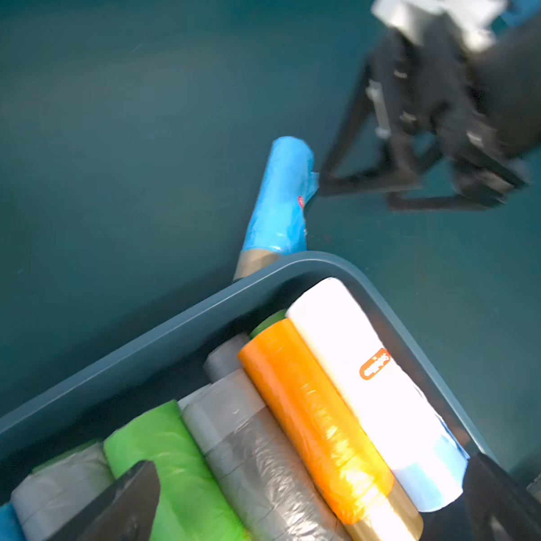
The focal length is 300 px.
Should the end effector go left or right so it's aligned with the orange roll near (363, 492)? Right.
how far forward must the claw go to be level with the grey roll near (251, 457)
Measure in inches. 1.9 inches.
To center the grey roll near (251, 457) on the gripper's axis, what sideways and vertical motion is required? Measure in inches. Left: 1.2 inches and down: 2.7 inches.
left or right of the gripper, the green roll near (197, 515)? Left.
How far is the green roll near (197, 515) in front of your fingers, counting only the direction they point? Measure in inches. 1.1 inches.
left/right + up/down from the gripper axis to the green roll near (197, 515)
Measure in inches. Left: 2.2 inches and down: 3.2 inches.
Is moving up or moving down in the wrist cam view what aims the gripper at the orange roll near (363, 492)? Down.
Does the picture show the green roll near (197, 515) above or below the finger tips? Below.
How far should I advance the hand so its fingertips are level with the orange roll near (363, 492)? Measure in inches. 1.7 inches.
